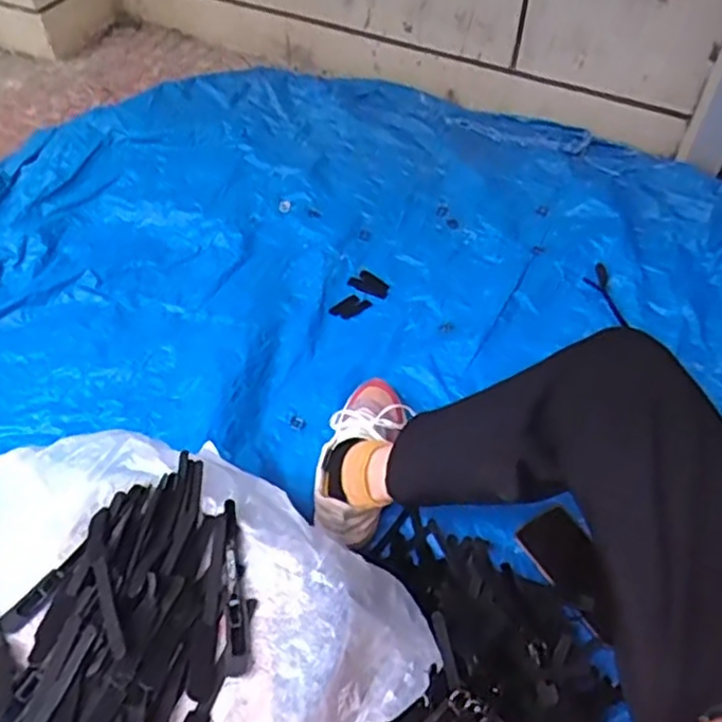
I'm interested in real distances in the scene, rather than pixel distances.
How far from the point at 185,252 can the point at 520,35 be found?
0.737 metres

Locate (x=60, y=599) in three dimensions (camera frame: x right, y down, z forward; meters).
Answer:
(-0.240, 0.191, 0.545)

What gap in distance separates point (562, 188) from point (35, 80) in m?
1.198

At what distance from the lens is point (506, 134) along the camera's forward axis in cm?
138.3

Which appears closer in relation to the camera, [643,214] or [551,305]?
[551,305]

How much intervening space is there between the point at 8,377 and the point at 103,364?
139mm

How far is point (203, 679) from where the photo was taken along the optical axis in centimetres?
51.0

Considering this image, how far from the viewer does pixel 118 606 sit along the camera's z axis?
514mm

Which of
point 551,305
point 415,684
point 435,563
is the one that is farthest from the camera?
point 551,305

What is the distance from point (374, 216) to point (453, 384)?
40.4 centimetres

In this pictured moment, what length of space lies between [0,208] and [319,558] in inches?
40.38

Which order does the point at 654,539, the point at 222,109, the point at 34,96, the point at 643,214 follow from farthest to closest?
the point at 34,96
the point at 222,109
the point at 643,214
the point at 654,539

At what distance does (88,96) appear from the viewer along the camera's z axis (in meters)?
1.499

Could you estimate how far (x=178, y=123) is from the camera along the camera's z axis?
1.318 metres

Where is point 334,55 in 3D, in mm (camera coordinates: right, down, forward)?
(-60, -683, 1521)

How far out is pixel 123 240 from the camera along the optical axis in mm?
1206

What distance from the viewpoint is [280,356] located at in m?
1.019

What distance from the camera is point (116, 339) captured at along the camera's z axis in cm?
106.5

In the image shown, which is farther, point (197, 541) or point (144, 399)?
point (144, 399)

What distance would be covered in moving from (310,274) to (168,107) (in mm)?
499

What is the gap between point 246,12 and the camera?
1519mm

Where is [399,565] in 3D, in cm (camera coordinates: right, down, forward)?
(4.7, 24.7, 82.1)

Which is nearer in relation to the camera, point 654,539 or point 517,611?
point 654,539
